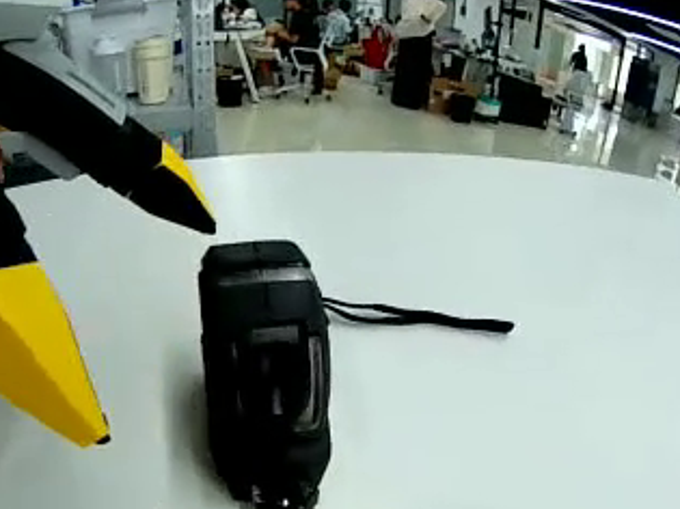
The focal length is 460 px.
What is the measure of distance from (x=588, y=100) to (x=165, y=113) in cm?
579.6

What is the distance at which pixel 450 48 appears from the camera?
4761mm

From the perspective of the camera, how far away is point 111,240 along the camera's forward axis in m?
0.33

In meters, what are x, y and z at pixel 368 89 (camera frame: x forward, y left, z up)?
(5.130, -0.381, 1.939)

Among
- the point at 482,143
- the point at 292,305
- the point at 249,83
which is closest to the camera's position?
the point at 292,305

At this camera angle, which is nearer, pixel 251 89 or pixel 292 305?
pixel 292 305

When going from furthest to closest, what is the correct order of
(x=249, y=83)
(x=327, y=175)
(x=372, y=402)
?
1. (x=249, y=83)
2. (x=327, y=175)
3. (x=372, y=402)

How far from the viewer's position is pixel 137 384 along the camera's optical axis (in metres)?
0.21

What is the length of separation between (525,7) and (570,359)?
6378mm

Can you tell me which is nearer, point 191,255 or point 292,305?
point 292,305

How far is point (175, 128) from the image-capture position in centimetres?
90.1

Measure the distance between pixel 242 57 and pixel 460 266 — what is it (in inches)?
168.04

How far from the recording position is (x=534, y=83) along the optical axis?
454.2cm

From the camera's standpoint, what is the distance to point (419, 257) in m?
0.36

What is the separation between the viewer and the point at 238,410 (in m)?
0.15

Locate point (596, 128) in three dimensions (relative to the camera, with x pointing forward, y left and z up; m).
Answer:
(4.682, -3.093, 1.567)

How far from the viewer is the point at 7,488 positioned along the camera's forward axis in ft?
0.47

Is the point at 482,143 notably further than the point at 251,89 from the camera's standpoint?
No

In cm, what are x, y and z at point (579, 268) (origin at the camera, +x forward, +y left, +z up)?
(38.2, -22.3, -0.6)

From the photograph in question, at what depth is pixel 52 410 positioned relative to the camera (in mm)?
88

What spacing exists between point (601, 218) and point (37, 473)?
603mm

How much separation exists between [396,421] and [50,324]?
170 mm

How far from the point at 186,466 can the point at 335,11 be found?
5.71 meters
